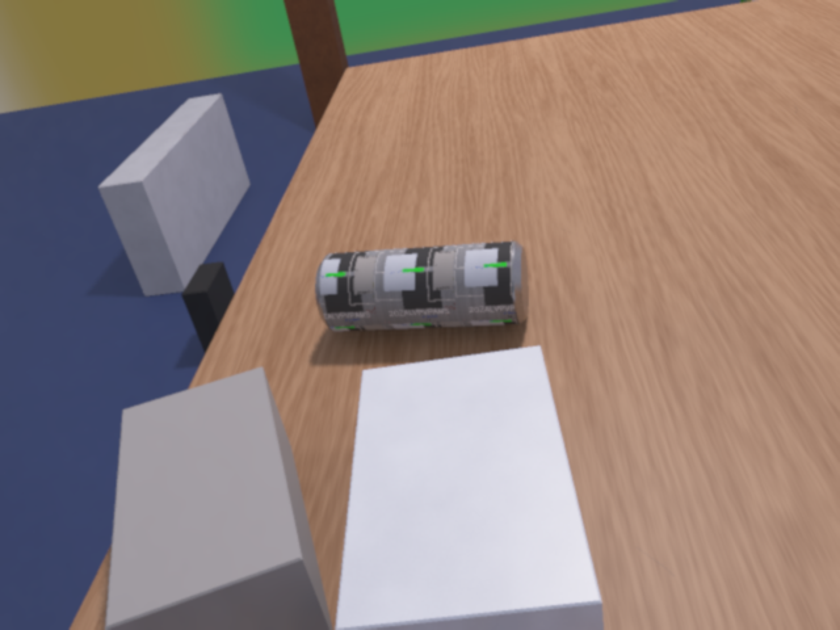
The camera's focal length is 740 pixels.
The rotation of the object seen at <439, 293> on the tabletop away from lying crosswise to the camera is 10°.
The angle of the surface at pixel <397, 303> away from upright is 10°.
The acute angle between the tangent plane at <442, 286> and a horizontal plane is 59°.
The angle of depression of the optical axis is 32°.
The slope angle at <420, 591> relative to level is 0°.
